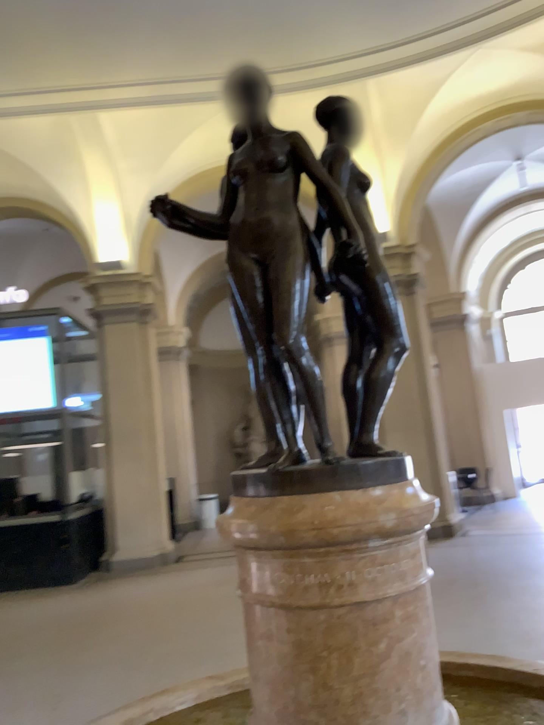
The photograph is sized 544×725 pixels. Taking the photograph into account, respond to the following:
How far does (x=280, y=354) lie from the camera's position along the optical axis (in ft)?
4.52

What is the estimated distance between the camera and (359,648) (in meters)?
1.25

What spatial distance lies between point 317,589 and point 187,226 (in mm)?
914

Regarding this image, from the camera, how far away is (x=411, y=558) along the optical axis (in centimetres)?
135

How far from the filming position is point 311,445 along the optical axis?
1.38m

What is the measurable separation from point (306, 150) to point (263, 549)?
0.94 m

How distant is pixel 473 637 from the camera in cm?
236

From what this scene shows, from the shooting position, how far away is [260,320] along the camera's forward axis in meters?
1.43

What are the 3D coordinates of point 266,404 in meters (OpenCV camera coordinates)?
(-0.02, 0.11, 1.53)

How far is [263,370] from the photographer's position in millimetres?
1511

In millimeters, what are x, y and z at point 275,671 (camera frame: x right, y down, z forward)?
(4, 666, 1306)

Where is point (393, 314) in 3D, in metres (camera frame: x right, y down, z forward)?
(0.30, -0.12, 1.52)

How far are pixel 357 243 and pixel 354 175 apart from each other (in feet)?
0.61

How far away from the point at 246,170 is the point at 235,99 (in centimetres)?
18

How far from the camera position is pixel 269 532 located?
1.29 m

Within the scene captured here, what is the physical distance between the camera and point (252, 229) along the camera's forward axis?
142 centimetres

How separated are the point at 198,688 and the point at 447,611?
3.95 ft

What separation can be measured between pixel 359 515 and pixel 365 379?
14.9 inches

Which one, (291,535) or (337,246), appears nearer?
(291,535)
